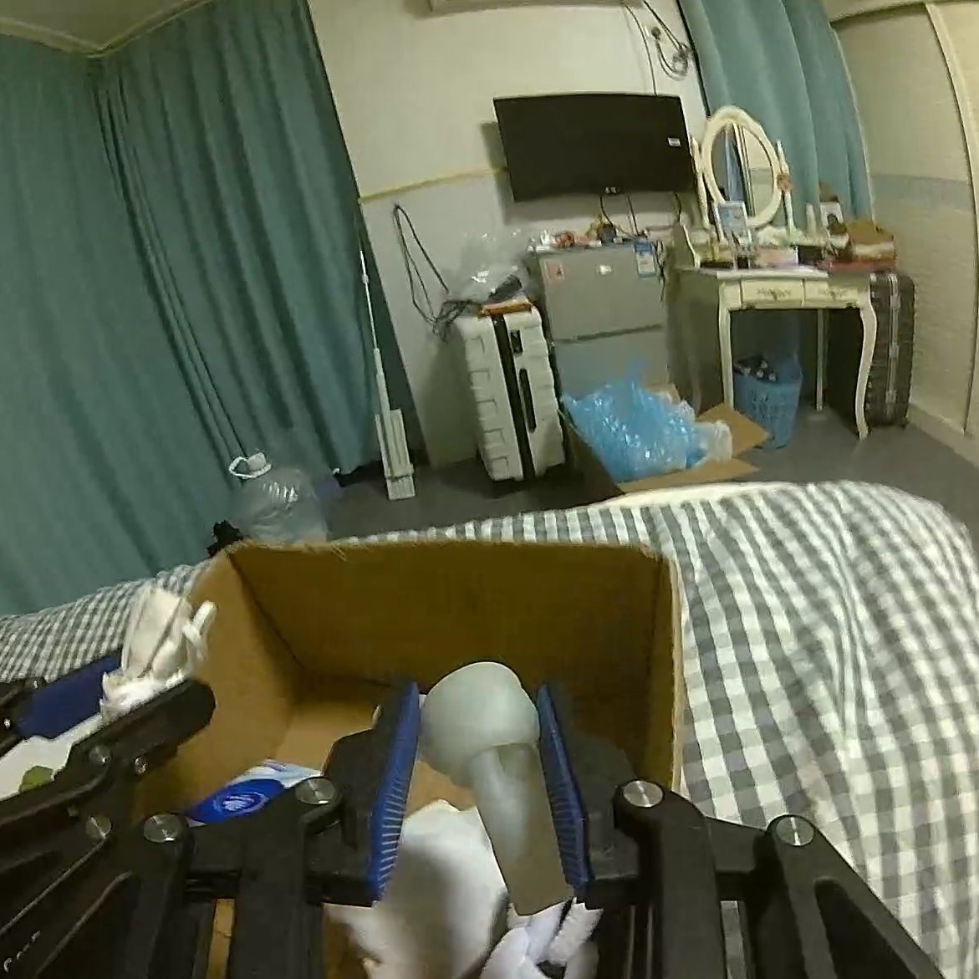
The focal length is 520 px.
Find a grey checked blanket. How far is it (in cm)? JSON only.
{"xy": [861, 688], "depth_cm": 20.2}
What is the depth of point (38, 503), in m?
1.006
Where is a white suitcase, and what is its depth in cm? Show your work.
Pixel: (508, 364)
Opposite edges: (473, 403), (554, 387)
Size in pixels = √((554 - 473)² + (403 - 387)²) = 83 px
Physical size ≈ 26.9 cm
Distance = focal length × physical size / size in pixels = 520 × 26.9 / 83 = 168.5 cm
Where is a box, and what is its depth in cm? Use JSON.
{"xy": [313, 635], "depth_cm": 27.0}
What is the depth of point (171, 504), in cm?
165.5
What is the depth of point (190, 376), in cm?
179.7
